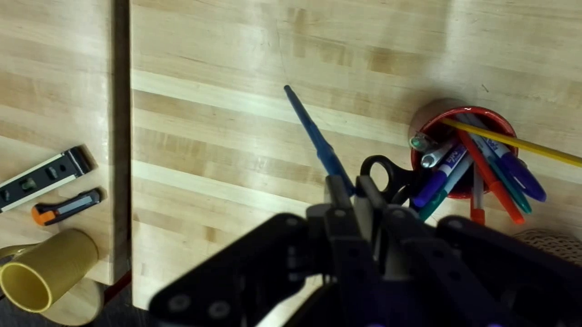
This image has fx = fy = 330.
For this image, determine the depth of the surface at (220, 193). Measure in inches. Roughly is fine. around 19 inches
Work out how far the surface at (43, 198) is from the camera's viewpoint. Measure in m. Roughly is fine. around 0.54 metres
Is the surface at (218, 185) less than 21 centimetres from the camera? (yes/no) no
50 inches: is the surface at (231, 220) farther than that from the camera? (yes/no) no
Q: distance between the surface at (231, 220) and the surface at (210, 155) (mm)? around 101 millimetres
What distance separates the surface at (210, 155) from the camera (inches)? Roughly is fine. around 18 inches
